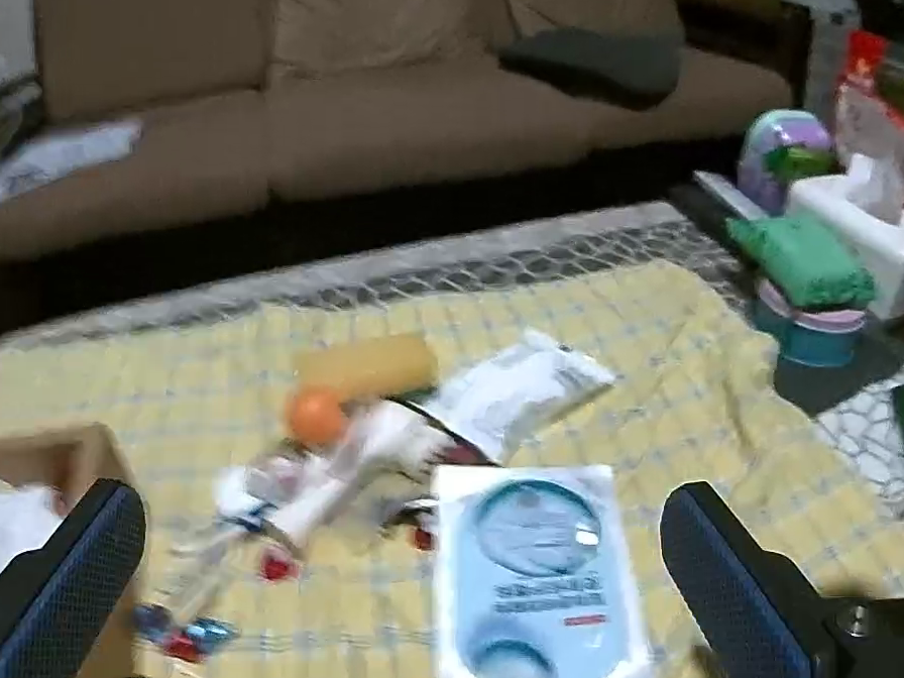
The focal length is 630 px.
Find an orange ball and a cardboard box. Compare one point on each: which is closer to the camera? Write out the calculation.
Orange ball: pixel (313, 418), depth: about 39.1 cm
Cardboard box: pixel (66, 459), depth: about 32.9 cm
Depths: 32.9 < 39.1
Closer: cardboard box
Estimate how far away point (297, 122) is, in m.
1.135
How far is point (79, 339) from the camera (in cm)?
56.5
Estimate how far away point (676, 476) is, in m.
0.374
